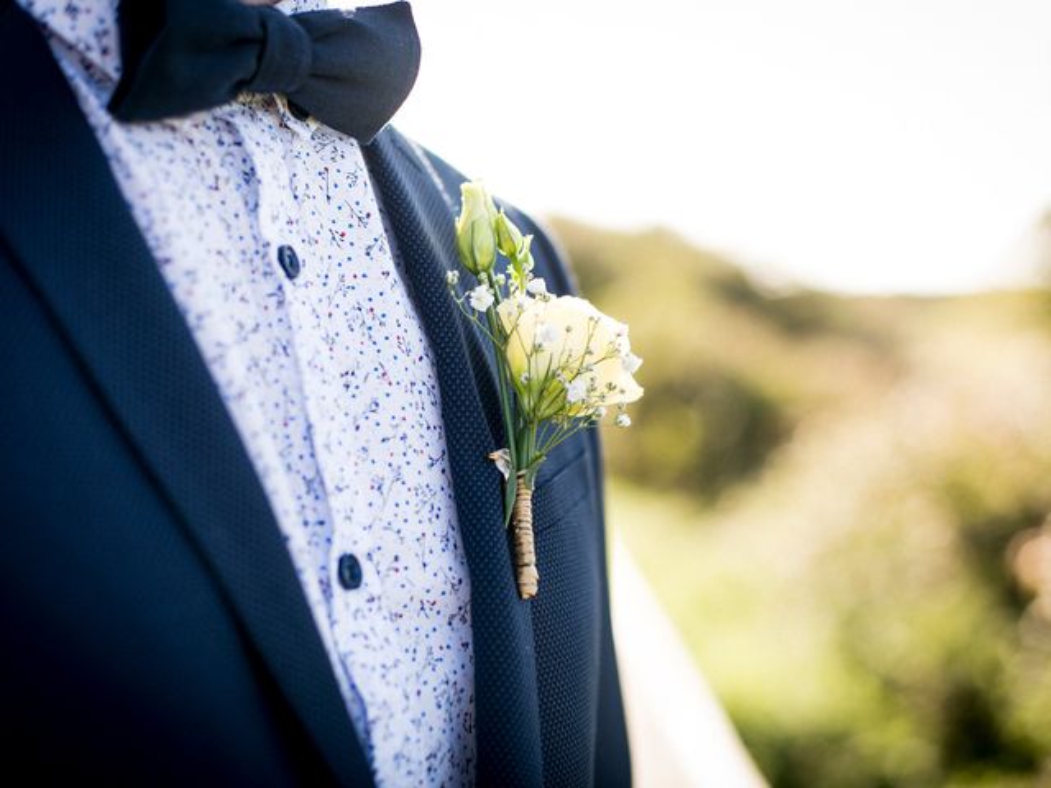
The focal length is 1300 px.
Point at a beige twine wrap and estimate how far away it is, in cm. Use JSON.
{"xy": [524, 540], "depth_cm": 39.3}
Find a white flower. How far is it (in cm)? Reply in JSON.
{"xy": [567, 357], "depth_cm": 38.4}
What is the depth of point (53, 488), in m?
0.318
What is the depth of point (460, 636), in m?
0.383
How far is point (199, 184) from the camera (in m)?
0.346
